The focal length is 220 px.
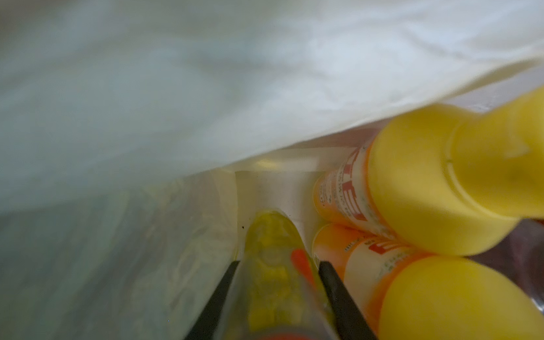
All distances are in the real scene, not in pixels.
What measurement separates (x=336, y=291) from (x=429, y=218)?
40 mm

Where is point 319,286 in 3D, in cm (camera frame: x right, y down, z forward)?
(1.6, 3.6, 7.6)

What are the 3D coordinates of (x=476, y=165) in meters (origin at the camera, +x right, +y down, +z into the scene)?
(0.057, -0.001, 0.060)

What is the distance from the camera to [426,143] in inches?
2.97

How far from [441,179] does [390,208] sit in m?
0.022

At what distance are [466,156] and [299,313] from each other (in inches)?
2.49

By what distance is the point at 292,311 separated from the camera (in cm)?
6.5

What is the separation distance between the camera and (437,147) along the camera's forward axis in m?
0.073

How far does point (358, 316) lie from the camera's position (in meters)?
0.067

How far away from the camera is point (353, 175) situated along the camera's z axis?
9.8cm

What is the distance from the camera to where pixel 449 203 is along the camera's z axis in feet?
0.234

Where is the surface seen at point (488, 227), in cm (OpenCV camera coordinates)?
(6.9, 1.7, 7.1)

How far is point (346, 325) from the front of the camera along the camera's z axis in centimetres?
6.4

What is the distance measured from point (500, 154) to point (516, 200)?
1.3 centimetres

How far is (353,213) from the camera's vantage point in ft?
0.370

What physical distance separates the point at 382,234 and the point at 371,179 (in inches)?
1.22

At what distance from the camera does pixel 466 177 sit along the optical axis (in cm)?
6.4

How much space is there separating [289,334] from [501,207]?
67mm
